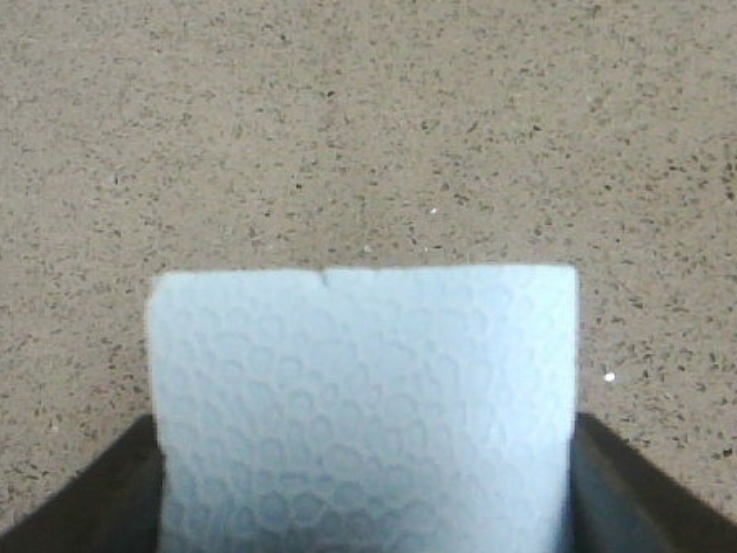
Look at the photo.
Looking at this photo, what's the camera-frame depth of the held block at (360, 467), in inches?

About 3.9in.

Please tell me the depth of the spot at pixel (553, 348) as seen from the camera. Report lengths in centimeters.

It's 10.4cm away.

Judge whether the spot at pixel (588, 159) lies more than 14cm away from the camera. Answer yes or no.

yes

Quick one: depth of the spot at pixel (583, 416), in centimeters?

11.1cm, roughly.

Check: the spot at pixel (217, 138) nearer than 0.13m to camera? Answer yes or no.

no

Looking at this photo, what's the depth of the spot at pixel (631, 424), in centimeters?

About 25.1cm.

